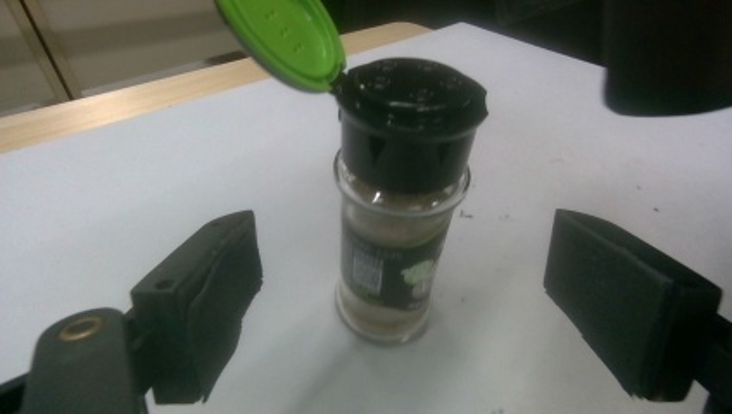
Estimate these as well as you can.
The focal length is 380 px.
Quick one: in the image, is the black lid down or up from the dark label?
up
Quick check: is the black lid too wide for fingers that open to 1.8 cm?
yes
